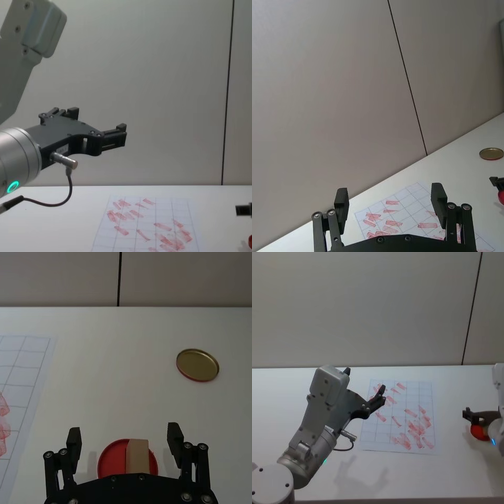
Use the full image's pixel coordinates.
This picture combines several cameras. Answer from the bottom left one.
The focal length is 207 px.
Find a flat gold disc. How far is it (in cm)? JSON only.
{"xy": [197, 364], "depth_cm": 33.1}
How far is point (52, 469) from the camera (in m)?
0.139
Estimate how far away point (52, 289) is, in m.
0.390
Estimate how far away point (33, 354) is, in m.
0.325
